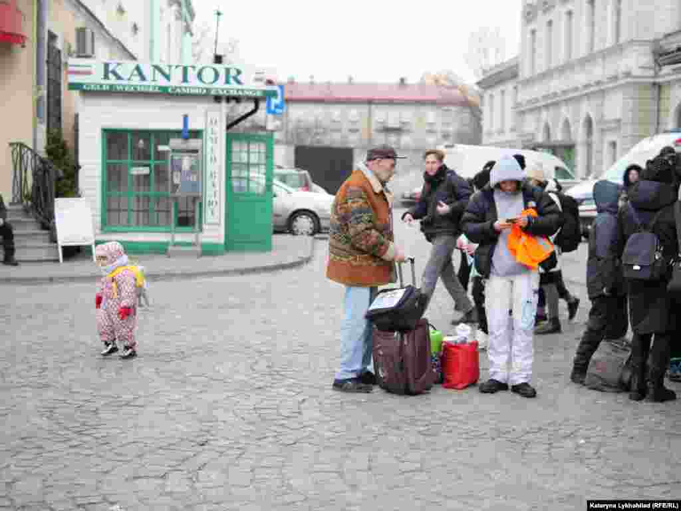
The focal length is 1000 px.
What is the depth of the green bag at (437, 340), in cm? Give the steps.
Endpoints: (433, 326), (434, 355)
True size: about 22.9 cm
Size in the image = sqrt((434 - 433)^2 + (355 - 326)^2) = 29 px
Depth = focal length * true size / size in the image = 1000 * 22.9 / 29 = 789.7 cm
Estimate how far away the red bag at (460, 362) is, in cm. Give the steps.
Endpoints: (460, 342), (460, 390)
True size: about 36.9 cm
Size in the image = 390 - 342 = 48 px
Depth = focal length * true size / size in the image = 1000 * 36.9 / 48 = 768.8 cm
